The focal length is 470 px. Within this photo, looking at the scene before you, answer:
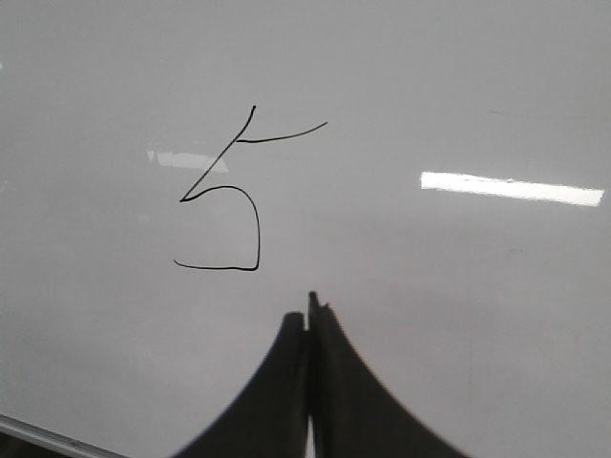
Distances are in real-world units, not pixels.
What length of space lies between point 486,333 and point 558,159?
0.134 metres

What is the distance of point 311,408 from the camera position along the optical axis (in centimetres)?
9.0

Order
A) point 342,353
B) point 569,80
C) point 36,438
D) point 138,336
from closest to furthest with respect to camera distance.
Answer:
point 342,353 → point 569,80 → point 138,336 → point 36,438

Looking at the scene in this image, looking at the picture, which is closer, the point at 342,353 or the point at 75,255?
the point at 342,353

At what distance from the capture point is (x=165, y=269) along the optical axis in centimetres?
43.6

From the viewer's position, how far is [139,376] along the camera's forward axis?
1.463ft

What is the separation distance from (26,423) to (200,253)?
0.273m

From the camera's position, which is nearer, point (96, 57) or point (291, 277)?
point (291, 277)

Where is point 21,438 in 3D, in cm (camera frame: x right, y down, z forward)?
(-29.6, 23.2, 49.8)

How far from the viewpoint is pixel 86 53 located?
18.02 inches

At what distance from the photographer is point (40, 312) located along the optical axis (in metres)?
0.481

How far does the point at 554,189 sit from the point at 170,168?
0.315 m

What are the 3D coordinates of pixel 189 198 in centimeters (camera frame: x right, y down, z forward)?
(-10.3, -1.7, 42.7)

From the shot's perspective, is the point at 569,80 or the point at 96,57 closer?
the point at 569,80

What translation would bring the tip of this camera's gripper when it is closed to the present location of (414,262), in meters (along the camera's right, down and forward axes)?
(0.084, 0.003, 0.247)

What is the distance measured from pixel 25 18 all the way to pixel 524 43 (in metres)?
0.468

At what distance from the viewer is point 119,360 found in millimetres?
452

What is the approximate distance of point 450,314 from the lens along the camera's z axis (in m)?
0.356

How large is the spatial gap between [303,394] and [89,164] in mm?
442

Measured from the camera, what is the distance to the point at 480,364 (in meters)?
0.349

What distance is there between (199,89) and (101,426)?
33.6 cm

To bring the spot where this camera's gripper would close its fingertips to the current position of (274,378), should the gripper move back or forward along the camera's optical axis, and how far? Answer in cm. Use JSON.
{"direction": "back", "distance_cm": 3.4}

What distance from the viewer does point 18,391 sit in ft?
1.614

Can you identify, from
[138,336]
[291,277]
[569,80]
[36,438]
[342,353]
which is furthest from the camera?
[36,438]

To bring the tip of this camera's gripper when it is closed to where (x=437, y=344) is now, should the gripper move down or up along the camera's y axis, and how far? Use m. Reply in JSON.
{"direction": "down", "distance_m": 0.065}

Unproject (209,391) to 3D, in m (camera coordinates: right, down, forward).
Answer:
(-0.083, 0.155, 0.423)

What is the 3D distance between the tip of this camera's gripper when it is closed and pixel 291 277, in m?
0.281
